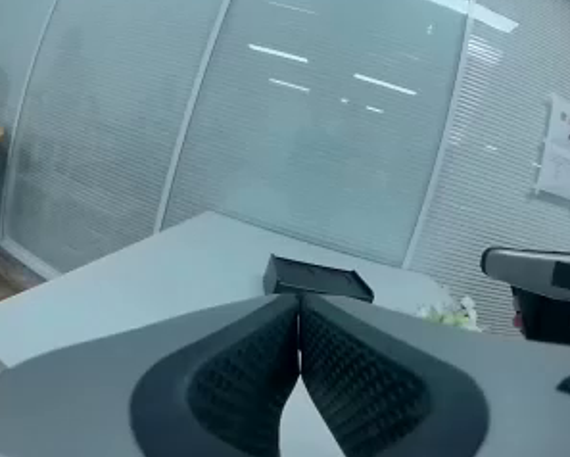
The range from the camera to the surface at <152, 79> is 1.23 metres.
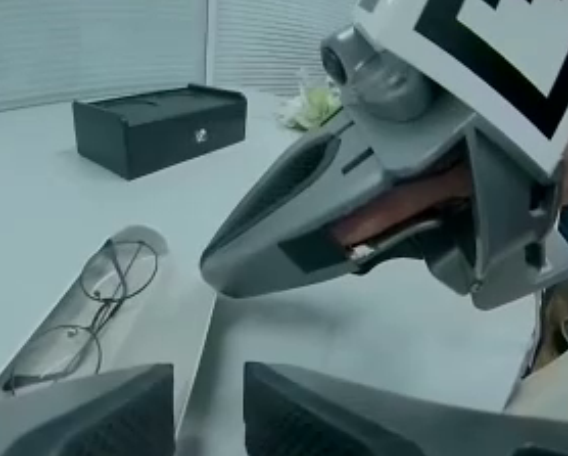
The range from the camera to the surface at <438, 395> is 0.19 metres.
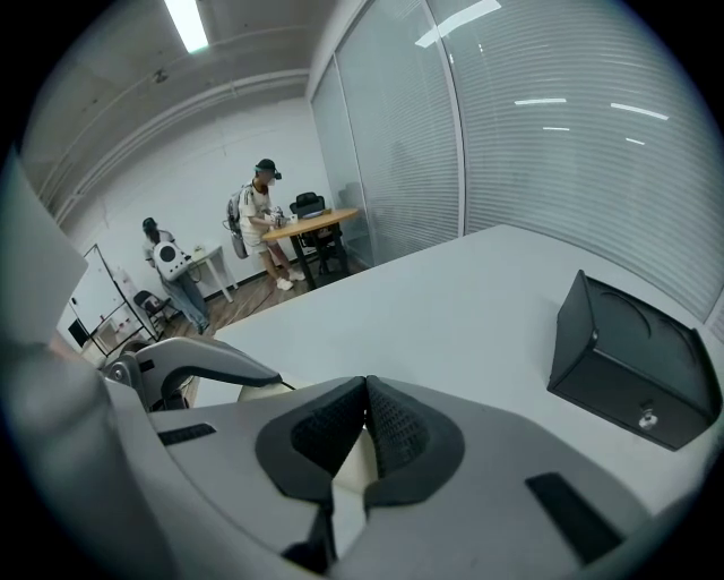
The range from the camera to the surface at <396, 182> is 1.14 metres.
